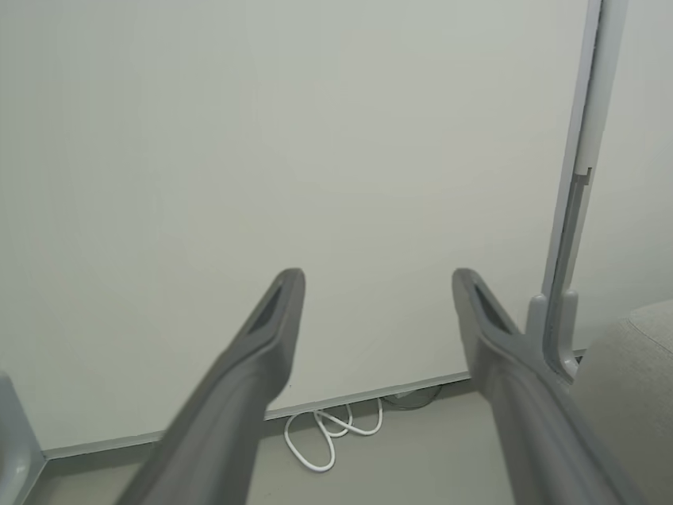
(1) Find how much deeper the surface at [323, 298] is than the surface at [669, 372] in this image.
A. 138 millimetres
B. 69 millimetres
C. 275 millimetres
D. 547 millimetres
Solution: C.
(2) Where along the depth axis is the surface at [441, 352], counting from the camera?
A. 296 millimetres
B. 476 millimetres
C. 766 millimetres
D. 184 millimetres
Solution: C.
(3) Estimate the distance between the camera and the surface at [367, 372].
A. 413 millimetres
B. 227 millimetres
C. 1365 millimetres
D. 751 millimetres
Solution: D.
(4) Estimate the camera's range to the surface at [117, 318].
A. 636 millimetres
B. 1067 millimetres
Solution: A.
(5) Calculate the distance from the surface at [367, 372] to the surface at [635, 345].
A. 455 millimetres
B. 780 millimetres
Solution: A.
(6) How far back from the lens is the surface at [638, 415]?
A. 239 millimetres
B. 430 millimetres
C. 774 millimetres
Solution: B.
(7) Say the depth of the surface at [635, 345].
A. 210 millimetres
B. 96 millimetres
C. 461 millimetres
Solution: C.
